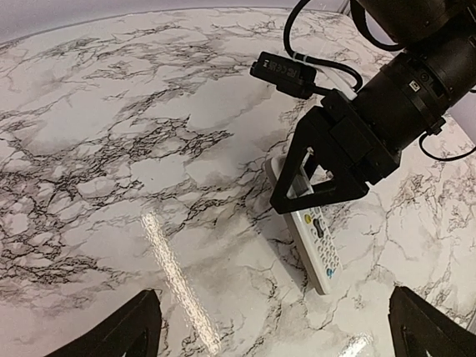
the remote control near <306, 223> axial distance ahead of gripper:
13 cm
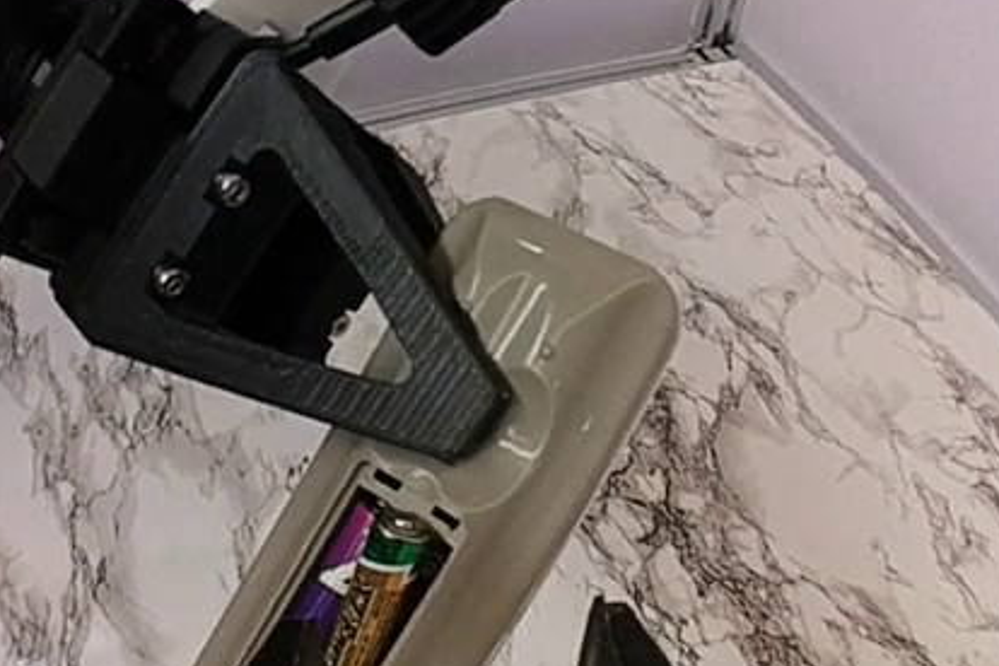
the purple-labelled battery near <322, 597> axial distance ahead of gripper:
4 cm
